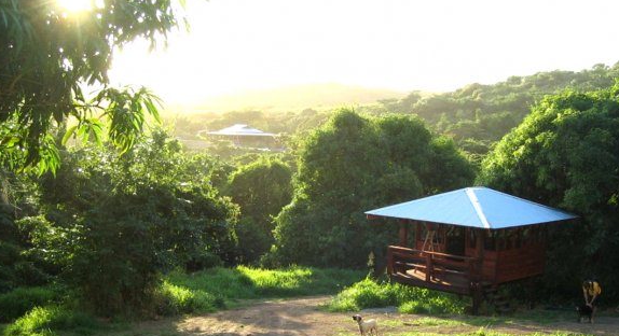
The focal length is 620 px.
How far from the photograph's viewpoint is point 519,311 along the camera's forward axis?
14408 millimetres

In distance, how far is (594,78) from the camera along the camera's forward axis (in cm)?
5799

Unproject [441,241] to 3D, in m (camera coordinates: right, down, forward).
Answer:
(3.53, 1.98, 16.63)

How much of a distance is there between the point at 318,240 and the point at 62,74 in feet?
59.7

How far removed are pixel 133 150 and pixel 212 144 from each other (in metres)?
42.4

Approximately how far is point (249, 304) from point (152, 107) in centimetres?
1157

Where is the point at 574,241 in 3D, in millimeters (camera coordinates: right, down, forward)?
(6620, 1847, 15527)

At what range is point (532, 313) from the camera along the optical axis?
13923 millimetres

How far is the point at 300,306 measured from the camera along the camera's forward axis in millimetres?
16061

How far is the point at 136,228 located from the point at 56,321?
2.29 metres

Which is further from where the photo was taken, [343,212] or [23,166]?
[343,212]

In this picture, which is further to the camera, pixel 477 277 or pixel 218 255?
pixel 218 255

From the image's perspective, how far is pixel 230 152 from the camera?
52.5 metres

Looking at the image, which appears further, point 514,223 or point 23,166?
point 514,223

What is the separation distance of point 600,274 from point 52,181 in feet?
41.8

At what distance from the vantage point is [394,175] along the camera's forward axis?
23.9 meters

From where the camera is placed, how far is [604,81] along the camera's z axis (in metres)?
53.4

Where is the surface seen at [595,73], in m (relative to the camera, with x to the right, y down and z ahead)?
(28.96, -9.54, 62.72)

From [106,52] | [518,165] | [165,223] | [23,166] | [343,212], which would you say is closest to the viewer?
[106,52]

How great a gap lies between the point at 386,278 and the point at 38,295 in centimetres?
1048

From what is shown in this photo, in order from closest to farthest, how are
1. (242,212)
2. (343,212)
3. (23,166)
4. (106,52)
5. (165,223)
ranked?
(106,52) < (23,166) < (165,223) < (343,212) < (242,212)

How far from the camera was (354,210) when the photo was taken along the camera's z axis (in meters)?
24.6

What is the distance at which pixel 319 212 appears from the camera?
81.9 feet
